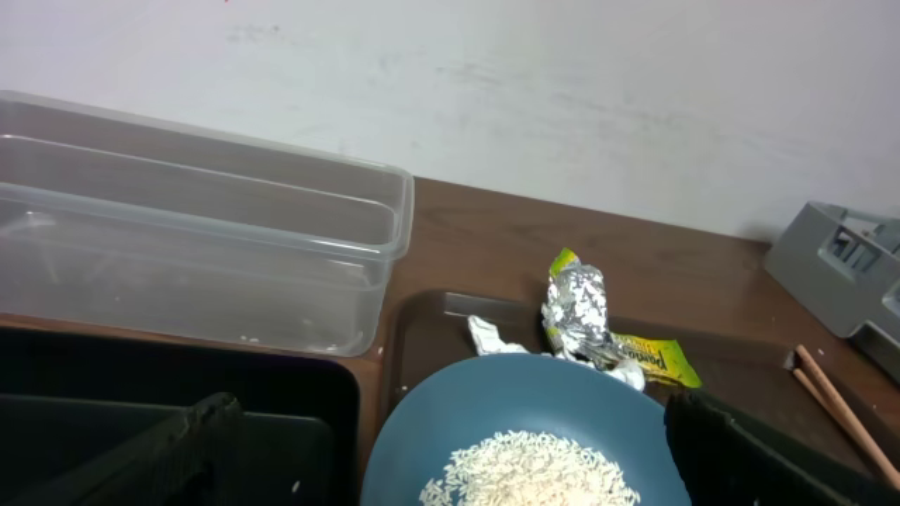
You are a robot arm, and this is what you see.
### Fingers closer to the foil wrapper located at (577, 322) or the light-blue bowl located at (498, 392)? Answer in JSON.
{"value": "light-blue bowl"}

